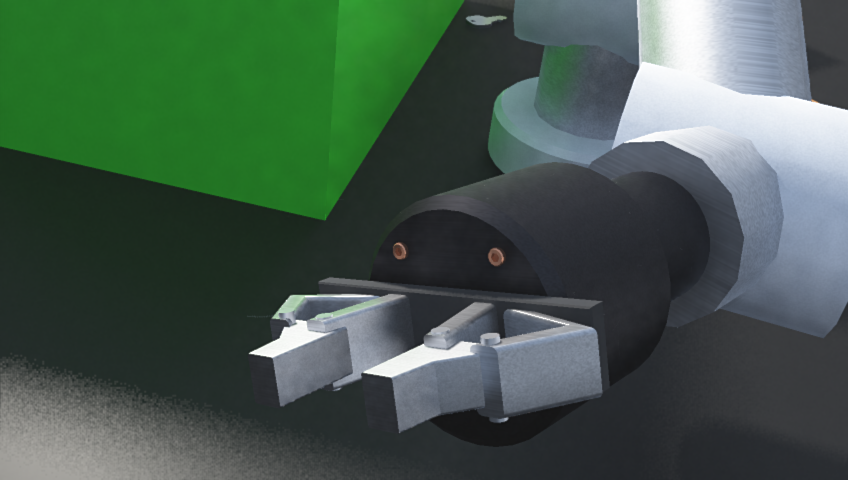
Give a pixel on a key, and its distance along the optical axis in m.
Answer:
(483,21), 0.833 m

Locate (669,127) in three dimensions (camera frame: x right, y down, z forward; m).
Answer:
(0.093, -0.043, 0.385)

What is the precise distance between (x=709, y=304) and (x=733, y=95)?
8.9 centimetres

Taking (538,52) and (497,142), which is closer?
(497,142)

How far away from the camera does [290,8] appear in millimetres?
504

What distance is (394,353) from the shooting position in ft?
0.930

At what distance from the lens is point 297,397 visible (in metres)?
0.259

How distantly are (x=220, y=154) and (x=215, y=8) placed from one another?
84 mm

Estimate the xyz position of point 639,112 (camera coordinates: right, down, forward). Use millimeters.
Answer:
(83, -49, 390)

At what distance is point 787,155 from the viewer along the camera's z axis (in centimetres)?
37.6

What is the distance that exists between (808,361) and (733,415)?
0.218 ft

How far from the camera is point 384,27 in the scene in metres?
0.604

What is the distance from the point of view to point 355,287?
0.977 feet

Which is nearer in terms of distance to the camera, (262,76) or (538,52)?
(262,76)

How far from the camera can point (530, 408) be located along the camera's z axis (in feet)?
0.777

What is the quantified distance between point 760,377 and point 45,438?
32.6 cm

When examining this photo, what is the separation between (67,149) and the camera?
0.584 meters

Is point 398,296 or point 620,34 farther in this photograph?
point 620,34
